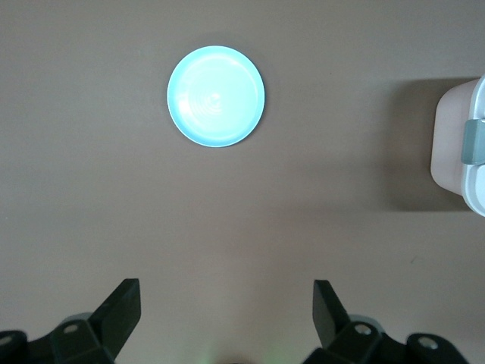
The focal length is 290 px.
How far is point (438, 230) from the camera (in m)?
0.601
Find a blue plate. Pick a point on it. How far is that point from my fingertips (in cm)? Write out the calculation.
Where the fingertips would meet: pixel (226, 296), depth ≈ 16.4 cm
Blue plate: pixel (216, 87), depth ≈ 55.8 cm
Ahead = object depth − fingertip depth = 55.8 − 16.4 = 39.4 cm
Right of the fingertips ≈ -4.4 cm
Down from the fingertips ≈ -24.8 cm
Distance = √(ahead² + right² + down²) = √(39.4² + (-4.4)² + (-24.8)²) = 46.8 cm
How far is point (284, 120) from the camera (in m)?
0.573
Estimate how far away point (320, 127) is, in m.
0.572
